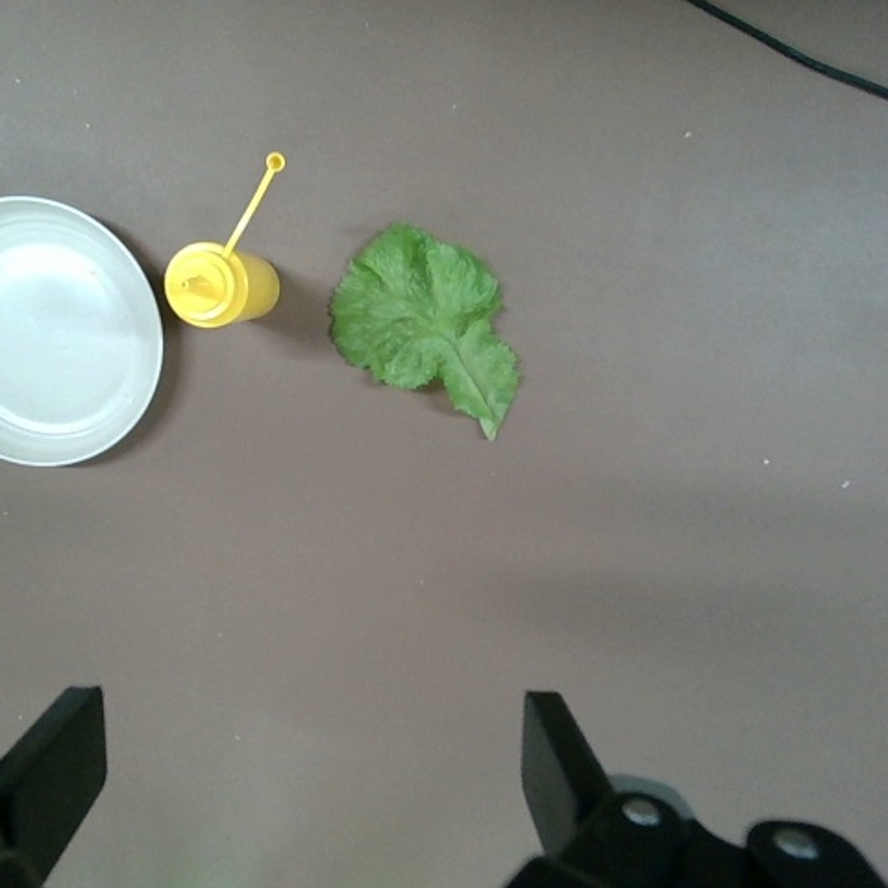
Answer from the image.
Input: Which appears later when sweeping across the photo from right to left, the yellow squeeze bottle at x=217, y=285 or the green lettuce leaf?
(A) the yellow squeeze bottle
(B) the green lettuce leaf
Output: A
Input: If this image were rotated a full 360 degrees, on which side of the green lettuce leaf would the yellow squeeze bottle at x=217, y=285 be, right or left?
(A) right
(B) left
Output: B
